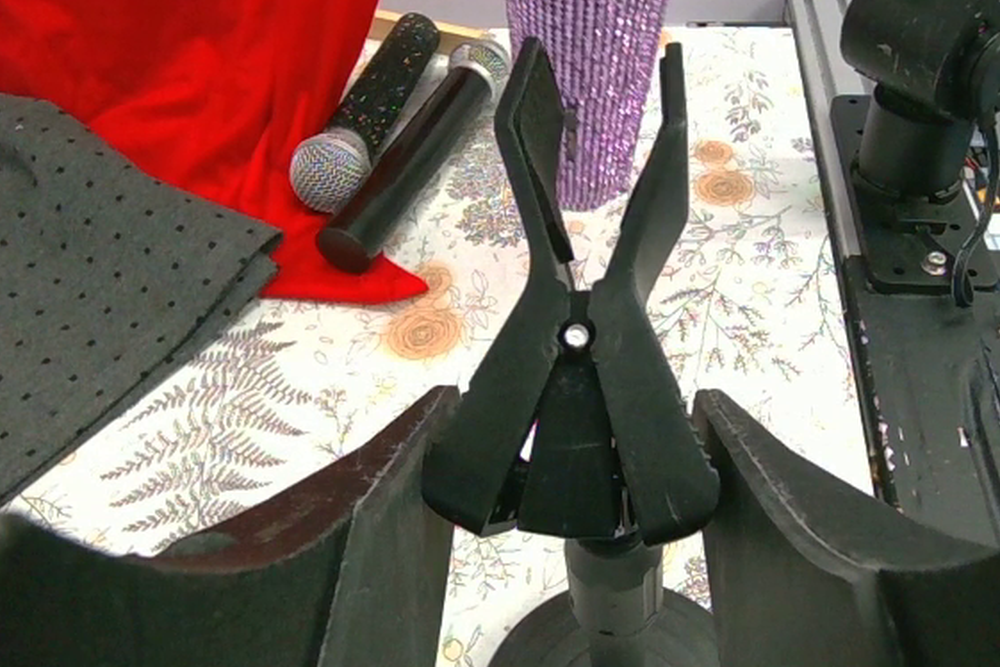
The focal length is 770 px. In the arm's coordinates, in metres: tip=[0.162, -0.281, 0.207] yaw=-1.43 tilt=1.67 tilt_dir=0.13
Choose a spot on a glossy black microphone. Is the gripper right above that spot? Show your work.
Glossy black microphone: pixel (355, 232)
Going straight down, the gripper lands at: (582, 395)
Gap right in the image ≈ -0.147 m
Gap up in the image ≈ 0.253 m
Image right, in the arm's axes = (cos(yaw), sin(yaw)) = (cos(-1.43), sin(-1.43)) = (0.140, -0.990)
Image up, in the arm's axes = (-sin(yaw), cos(yaw)) = (0.990, 0.140)
Move = gap right · image right + gap up · image up = -0.147 · (0.140, -0.990) + 0.253 · (0.990, 0.140) = (0.230, 0.181) m
Goal = tip + move = (0.162, -0.281) + (0.230, 0.181) = (0.392, -0.100) m
Length of the move = √(0.230² + 0.181²) = 0.293 m
Lined up (within 0.02 m)? 0.293 ≥ 0.02, so no
